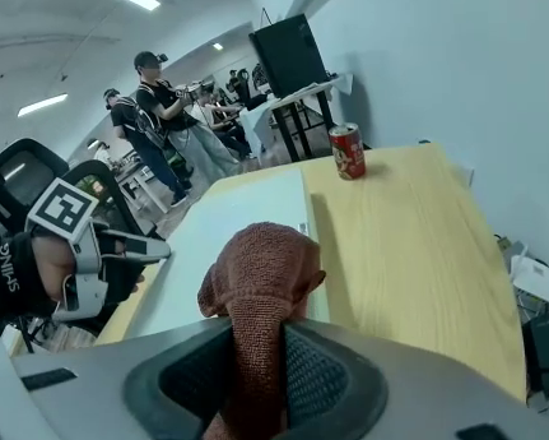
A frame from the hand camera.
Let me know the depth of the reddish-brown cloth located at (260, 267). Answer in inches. 4 inches.
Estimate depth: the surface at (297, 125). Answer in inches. 78 inches.
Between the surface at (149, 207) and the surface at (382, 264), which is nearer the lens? The surface at (382, 264).
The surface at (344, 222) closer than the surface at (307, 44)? Yes.
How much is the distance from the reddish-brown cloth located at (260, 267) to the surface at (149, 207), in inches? 149 inches.
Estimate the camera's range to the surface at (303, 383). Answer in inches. 3 inches.
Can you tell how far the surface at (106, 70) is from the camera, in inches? 113 inches.
